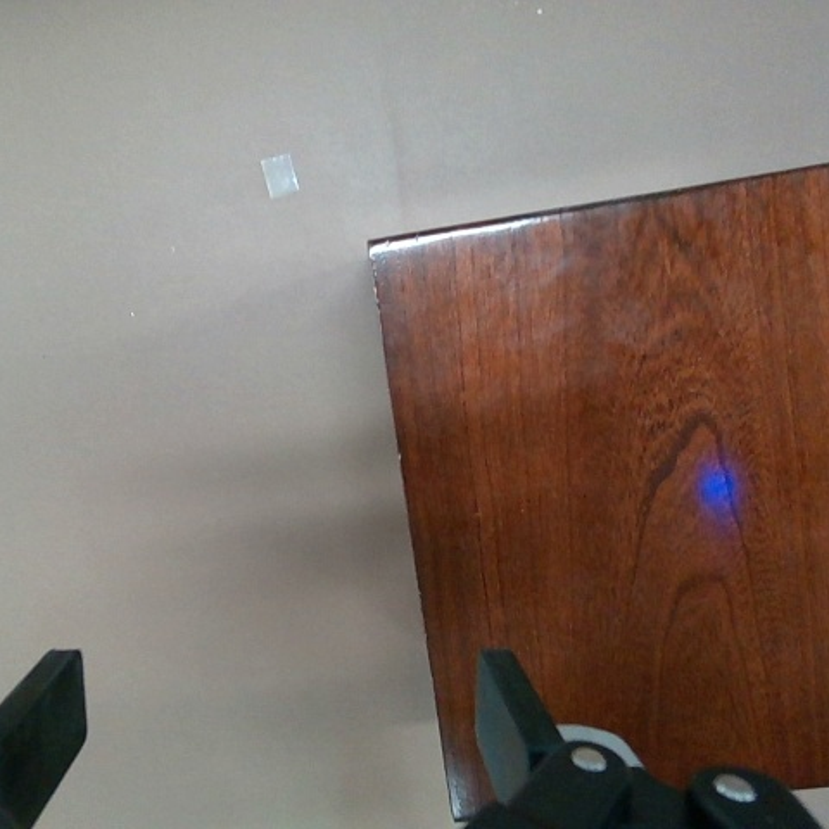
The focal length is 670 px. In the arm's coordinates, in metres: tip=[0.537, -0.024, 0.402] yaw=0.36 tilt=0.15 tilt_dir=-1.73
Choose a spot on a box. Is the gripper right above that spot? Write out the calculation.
Box: pixel (627, 486)
Going straight down, the gripper lands at: (347, 390)
Error right in the image ≈ 0.156 m
Error up in the image ≈ -0.016 m
Image right, in the arm's axes = (cos(yaw), sin(yaw)) = (cos(0.36), sin(0.36)) = (0.936, 0.352)
Image up, in the arm's axes = (-sin(yaw), cos(yaw)) = (-0.352, 0.936)
Move = error right × image right + error up × image up = 0.156 × (0.936, 0.352) + (-0.016) × (-0.352, 0.936) = (0.152, 0.040) m
Target = tip + move = (0.537, -0.024) + (0.152, 0.040) = (0.689, 0.016) m
Length of the move = √(0.152² + 0.040²) = 0.157 m
Lined up (within 0.02 m)? 0.157 ≥ 0.02, so no
